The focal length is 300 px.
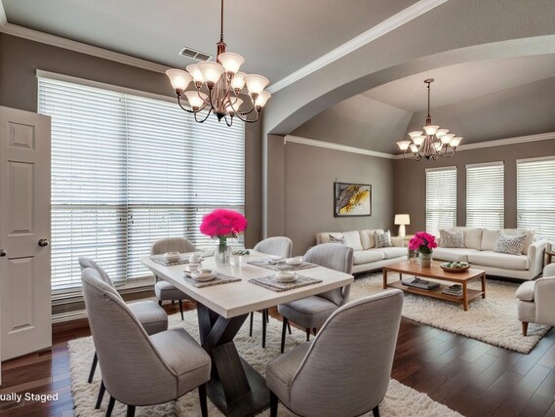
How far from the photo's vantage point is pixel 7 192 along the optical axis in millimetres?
2588

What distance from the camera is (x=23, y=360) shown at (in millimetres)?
2590

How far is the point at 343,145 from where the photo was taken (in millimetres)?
6394

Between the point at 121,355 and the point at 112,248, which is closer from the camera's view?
the point at 121,355

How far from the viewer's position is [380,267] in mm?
5564

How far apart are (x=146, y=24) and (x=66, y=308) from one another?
3.07m

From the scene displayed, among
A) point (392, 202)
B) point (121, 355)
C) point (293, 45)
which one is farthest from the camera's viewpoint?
point (392, 202)

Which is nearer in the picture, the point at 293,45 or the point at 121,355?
the point at 121,355

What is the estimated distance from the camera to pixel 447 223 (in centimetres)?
677

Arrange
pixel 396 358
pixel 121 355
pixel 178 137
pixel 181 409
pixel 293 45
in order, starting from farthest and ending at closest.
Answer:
pixel 178 137 → pixel 293 45 → pixel 396 358 → pixel 181 409 → pixel 121 355

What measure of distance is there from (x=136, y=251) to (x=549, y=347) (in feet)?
14.4

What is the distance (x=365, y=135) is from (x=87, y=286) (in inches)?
236

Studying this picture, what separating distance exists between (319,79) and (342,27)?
0.76m

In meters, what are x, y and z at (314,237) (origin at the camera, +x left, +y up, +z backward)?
(-0.73, -0.58, -5.94)

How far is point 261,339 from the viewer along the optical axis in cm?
291

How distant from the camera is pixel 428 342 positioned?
9.46ft

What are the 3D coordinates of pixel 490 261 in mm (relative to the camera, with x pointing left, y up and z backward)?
(-3585, -887, -5044)

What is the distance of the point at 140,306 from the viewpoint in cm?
241

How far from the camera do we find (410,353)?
2.68m

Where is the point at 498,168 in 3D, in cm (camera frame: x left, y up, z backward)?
(-445, 80, -601)

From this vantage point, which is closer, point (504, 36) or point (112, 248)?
point (504, 36)

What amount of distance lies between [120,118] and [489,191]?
6733mm

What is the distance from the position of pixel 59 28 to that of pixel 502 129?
703 cm
